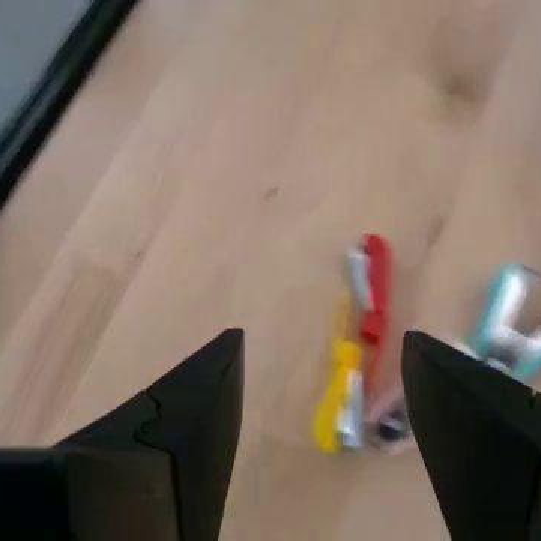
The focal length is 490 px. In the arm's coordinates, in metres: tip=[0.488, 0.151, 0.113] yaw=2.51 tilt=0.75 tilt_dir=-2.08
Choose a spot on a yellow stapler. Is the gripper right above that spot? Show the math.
Yellow stapler: pixel (338, 400)
Spot straight below the gripper: (334, 410)
Error right in the image ≈ 0.001 m
Error up in the image ≈ 0.005 m
Image right, in the arm's axes = (cos(yaw), sin(yaw)) = (cos(2.51), sin(2.51)) = (-0.807, 0.590)
Image up, in the arm's axes = (-sin(yaw), cos(yaw)) = (-0.590, -0.807)
Move = error right * image right + error up * image up = 0.001 * (-0.807, 0.590) + 0.005 * (-0.590, -0.807) = (-0.004, -0.003) m
Target = tip + move = (0.488, 0.151) + (-0.004, -0.003) = (0.484, 0.148) m
Length of the move = sqrt((-0.004)^2 + (-0.003)^2) = 0.005 m
Lined up (within 0.02 m)? 0.005 < 0.02, so yes
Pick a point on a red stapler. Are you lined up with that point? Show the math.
Red stapler: pixel (371, 299)
Spot straight below the gripper: (334, 410)
Error right in the image ≈ 0.018 m
Error up in the image ≈ 0.049 m
Image right, in the arm's axes = (cos(yaw), sin(yaw)) = (cos(2.51), sin(2.51)) = (-0.807, 0.590)
Image up, in the arm's axes = (-sin(yaw), cos(yaw)) = (-0.590, -0.807)
Move = error right * image right + error up * image up = 0.018 * (-0.807, 0.590) + 0.049 * (-0.590, -0.807) = (-0.043, -0.029) m
Target = tip + move = (0.488, 0.151) + (-0.043, -0.029) = (0.445, 0.122) m
Length of the move = sqrt((-0.043)^2 + (-0.029)^2) = 0.052 m
Lined up (within 0.02 m)? 0.052 >= 0.02, so no
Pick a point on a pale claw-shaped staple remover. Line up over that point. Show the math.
Pale claw-shaped staple remover: pixel (535, 349)
Spot straight below the gripper: (334, 410)
Error right in the image ≈ 0.087 m
Error up in the image ≈ 0.024 m
Image right, in the arm's axes = (cos(yaw), sin(yaw)) = (cos(2.51), sin(2.51)) = (-0.807, 0.590)
Image up, in the arm's axes = (-sin(yaw), cos(yaw)) = (-0.590, -0.807)
Move = error right * image right + error up * image up = 0.087 * (-0.807, 0.590) + 0.024 * (-0.590, -0.807) = (-0.084, 0.032) m
Target = tip + move = (0.488, 0.151) + (-0.084, 0.032) = (0.404, 0.183) m
Length of the move = sqrt((-0.084)^2 + 0.032^2) = 0.090 m
Lined up before moving (within 0.02 m)? 0.090 >= 0.02, so no
